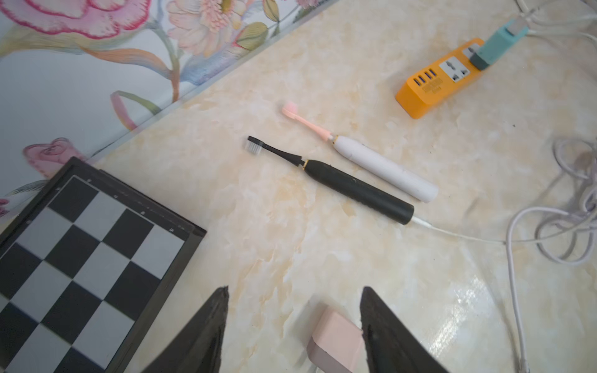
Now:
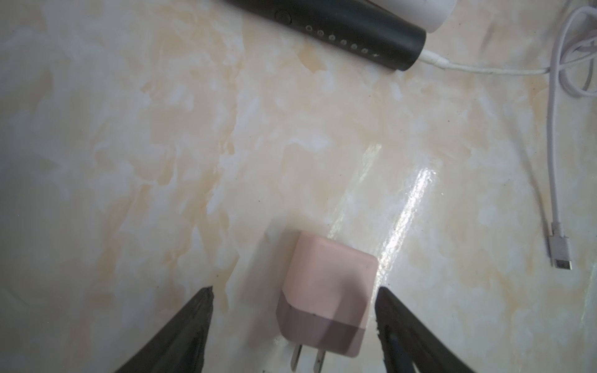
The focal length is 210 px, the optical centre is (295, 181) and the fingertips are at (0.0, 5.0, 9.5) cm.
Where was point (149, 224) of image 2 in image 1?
[257, 279]
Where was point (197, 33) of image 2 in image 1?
[295, 190]
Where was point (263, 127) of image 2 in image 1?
[317, 242]
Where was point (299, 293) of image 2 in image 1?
[320, 338]
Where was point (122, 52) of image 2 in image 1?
[262, 197]
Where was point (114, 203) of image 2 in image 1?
[245, 266]
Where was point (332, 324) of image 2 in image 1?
[335, 362]
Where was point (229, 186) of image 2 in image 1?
[295, 269]
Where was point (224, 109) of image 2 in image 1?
[300, 229]
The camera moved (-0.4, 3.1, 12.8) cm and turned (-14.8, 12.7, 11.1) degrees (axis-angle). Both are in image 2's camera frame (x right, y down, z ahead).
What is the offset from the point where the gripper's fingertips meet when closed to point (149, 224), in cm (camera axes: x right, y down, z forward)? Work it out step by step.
Same point in image 1: (257, 279)
Lens distortion: small
Corrected for the turn = (257, 279) rotated by (14.8, -12.7, -11.1) degrees = (226, 232)
Shift in x = 226 - 149 = 77 px
Pixels from centre = 226 - 295 = -69 px
Depth = (focal length × move right - pixels from centre × move ahead) / shift = (210 × (-0.4) - (-69) × 12.8) / 77 = (-84 - (-883.2)) / 77 = 799.2 / 77 = 10.4 cm
Right of the camera = (x - centre x) × depth / focal length = (149 - 295) × 10.4 / 210 = -7.2 cm
Down from the camera = (y - centre y) × depth / focal length = (224 - 181) × 10.4 / 210 = 2.1 cm
Offset = (right, down, depth) - fingertips = (-7.2, 2.1, 10.4) - (0.0, 5.0, 9.5) = (-7.2, -2.9, 0.9) cm
Between the fingers? no
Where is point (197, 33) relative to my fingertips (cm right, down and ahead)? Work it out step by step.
Same point in image 1: (295, 190)
Lens distortion: small, but non-square pixels can throw off triangulation
Depth ≈ 12.3 cm
Right of the camera ≈ -5.8 cm
Down from the camera ≈ -8.2 cm
Offset = (right, down, depth) - fingertips = (-5.8, -8.2, 12.3) - (0.0, 5.0, 9.5) = (-5.8, -13.2, 2.8) cm
Between the fingers? no
